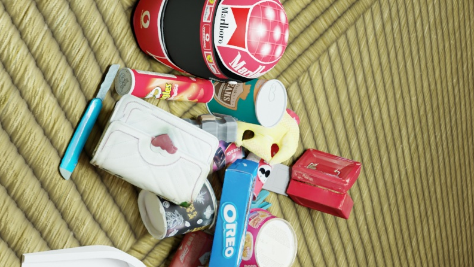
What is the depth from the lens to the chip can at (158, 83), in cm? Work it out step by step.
Opposite edges: (114, 80), (213, 92)
Physical size parallel to the image plane ≈ 19.3 cm
Size in pixels = √((213 - 114)² + (92 - 80)²) = 100 px
Focal length ≈ 550 px
Depth = focal length × physical size / size in pixels = 550 × 19.3 / 100 = 106.2 cm
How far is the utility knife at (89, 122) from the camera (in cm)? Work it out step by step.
Opposite edges: (113, 63), (63, 177)
Physical size parallel to the image plane ≈ 21.9 cm
Size in pixels = √((113 - 63)² + (177 - 63)²) = 124 px
Depth = focal length × physical size / size in pixels = 550 × 21.9 / 124 = 97.1 cm
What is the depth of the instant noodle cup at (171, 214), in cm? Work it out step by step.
Opposite edges: (140, 215), (216, 203)
Physical size parallel to the image plane ≈ 15.3 cm
Size in pixels = √((216 - 140)² + (215 - 203)²) = 77 px
Depth = focal length × physical size / size in pixels = 550 × 15.3 / 77 = 109.3 cm
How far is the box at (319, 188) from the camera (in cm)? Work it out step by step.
Opposite edges: (288, 184), (353, 203)
Physical size parallel to the image plane ≈ 17.7 cm
Size in pixels = √((353 - 288)² + (203 - 184)²) = 68 px
Depth = focal length × physical size / size in pixels = 550 × 17.7 / 68 = 143.2 cm
